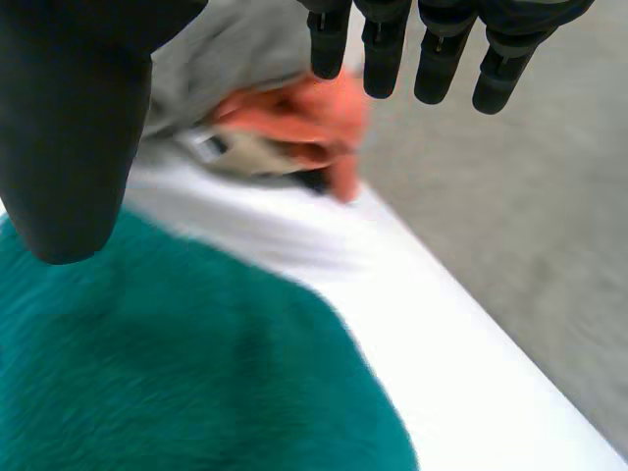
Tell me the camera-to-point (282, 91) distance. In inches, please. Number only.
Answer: 20.1
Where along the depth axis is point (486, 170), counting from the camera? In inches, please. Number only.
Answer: 26.6
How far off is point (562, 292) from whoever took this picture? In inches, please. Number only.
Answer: 22.3
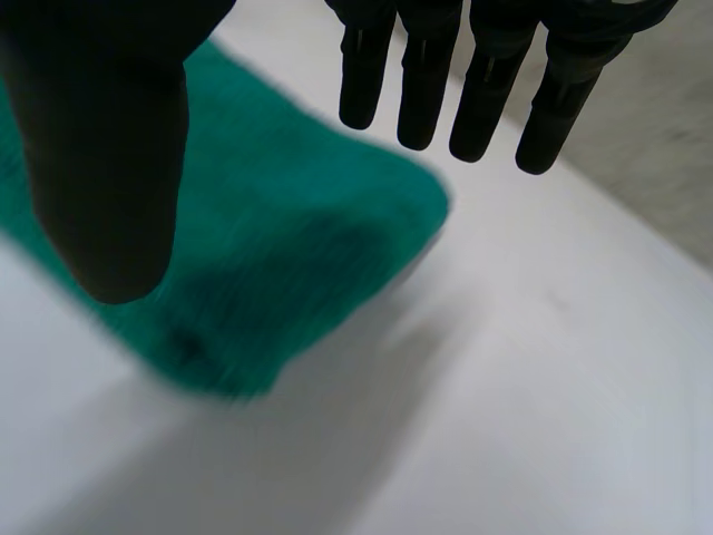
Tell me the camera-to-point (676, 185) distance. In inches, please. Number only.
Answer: 22.3
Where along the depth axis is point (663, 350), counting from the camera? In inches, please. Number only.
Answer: 13.4
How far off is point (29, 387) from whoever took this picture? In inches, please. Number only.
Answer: 6.4
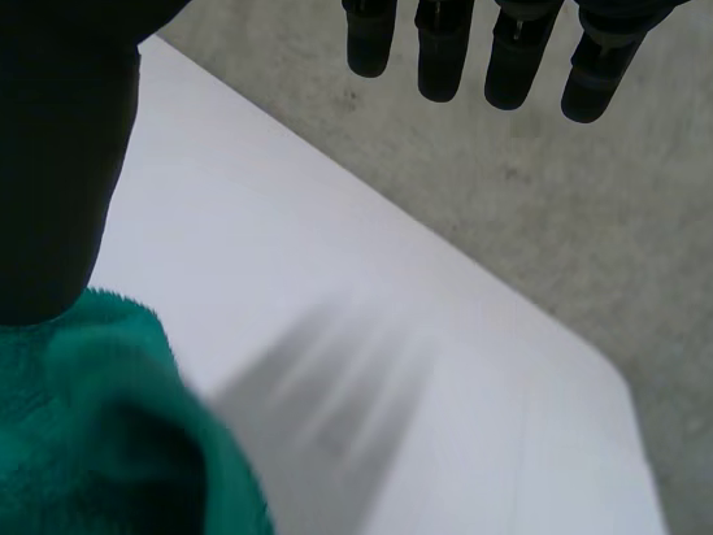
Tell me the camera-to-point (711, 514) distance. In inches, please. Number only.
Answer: 24.3
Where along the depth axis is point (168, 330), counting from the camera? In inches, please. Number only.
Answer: 10.7
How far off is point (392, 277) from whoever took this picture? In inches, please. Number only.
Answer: 18.1
